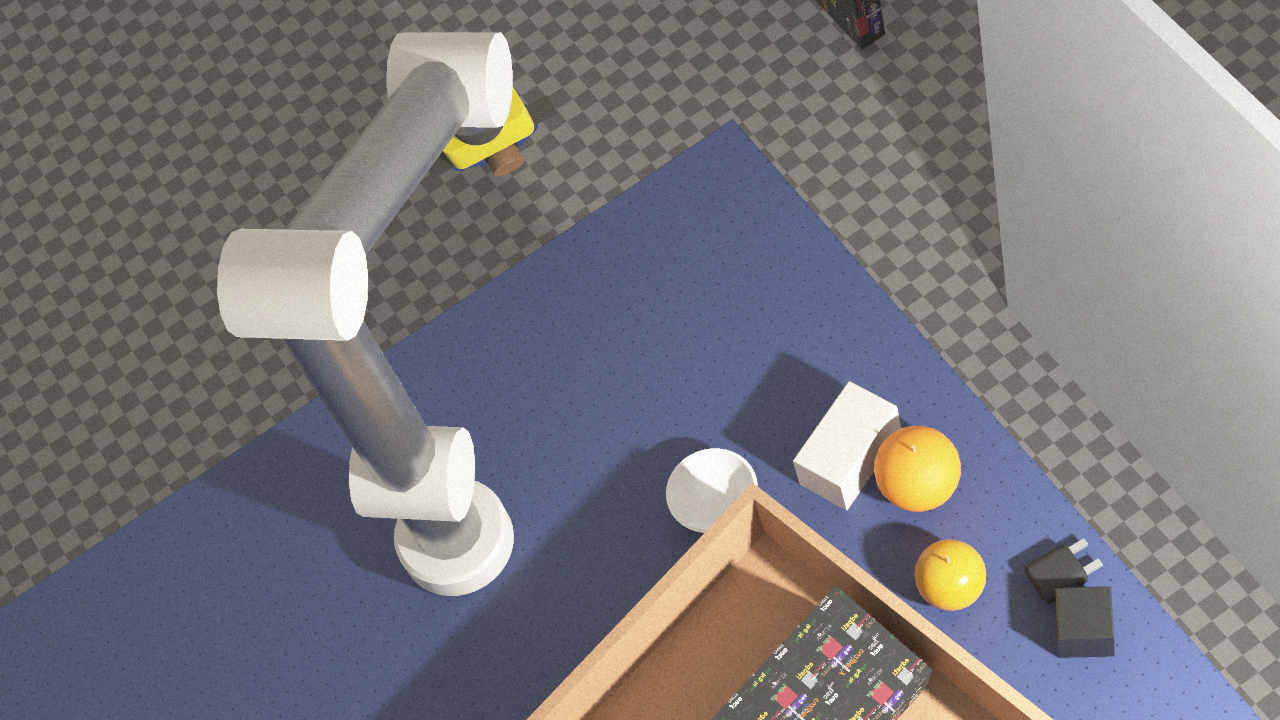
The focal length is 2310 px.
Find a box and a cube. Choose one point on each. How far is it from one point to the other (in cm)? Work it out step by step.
Box: at (846, 445), depth ≈ 199.6 cm
Cube: at (1085, 622), depth ≈ 188.7 cm
Offset across the image ≈ 23.3 cm
Depth offset = 199.6 - 188.7 = 10.9 cm
Distance = √(offset across the image² + depth offset²) = √(23.3² + 10.9²) = 25.7 cm
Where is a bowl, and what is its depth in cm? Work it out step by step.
Pixel: (707, 486)
Opposite edges: (673, 514), (739, 455)
Span in pixels = √((739 - 673)² + (514 - 455)²) = 89 px
Real span ≈ 7.9 cm
Distance from the camera = focal length · real span / span in pixels = 2310 · 7.9 / 89 = 205.0 cm
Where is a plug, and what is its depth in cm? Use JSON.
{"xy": [1059, 570], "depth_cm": 193.9}
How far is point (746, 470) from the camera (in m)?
2.038
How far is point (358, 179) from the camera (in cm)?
173.8
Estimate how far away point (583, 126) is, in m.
3.174
